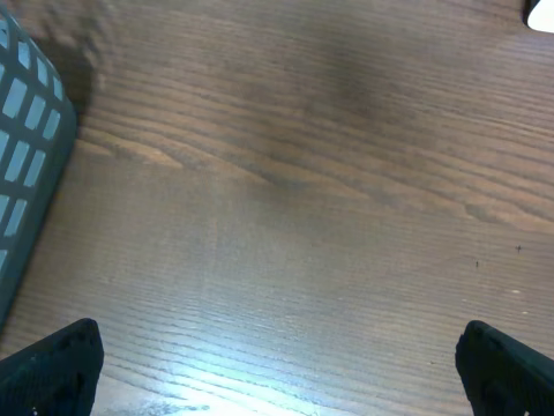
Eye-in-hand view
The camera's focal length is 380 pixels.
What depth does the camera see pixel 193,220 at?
31.8 cm

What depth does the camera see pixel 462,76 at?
33.7 cm

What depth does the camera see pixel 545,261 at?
31.2 cm

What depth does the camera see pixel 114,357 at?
30.2 cm

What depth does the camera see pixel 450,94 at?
33.5 cm

